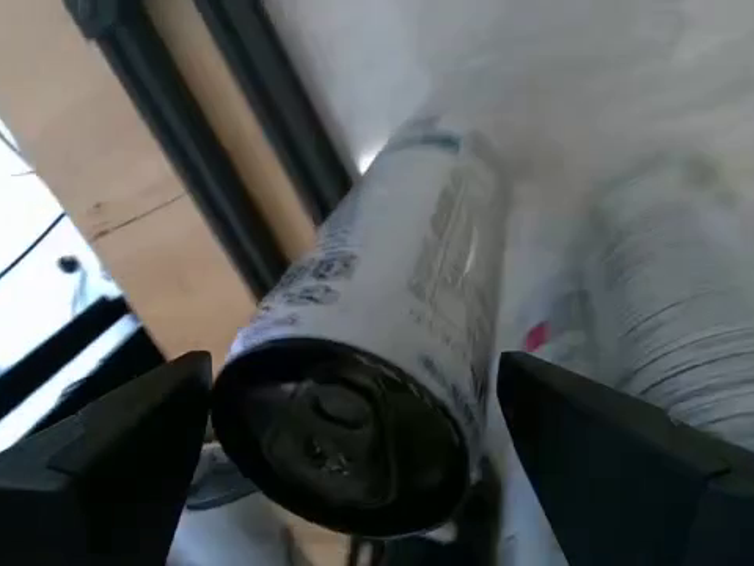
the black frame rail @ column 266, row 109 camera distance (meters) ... 0.24
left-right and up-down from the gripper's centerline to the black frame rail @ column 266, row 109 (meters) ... 0.03 to the left and 0.05 up
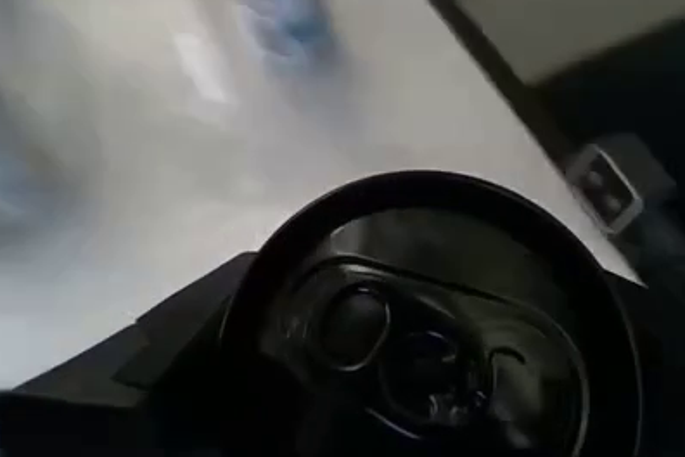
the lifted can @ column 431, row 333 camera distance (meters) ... 0.08
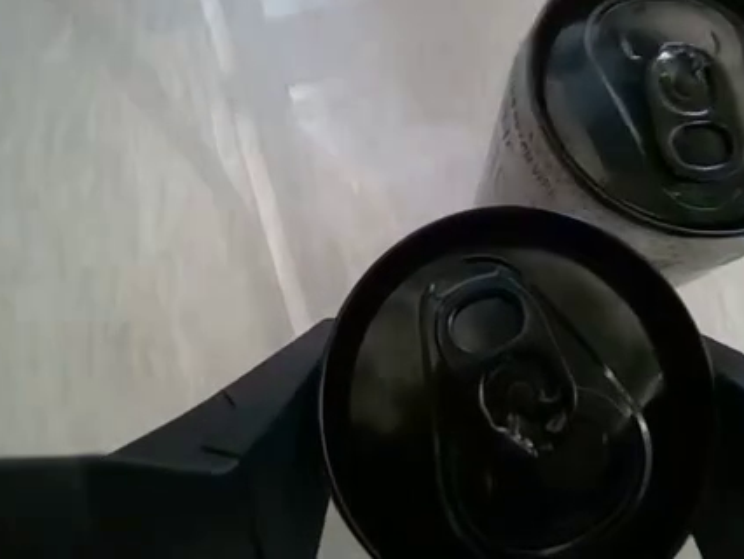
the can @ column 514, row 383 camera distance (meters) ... 0.08
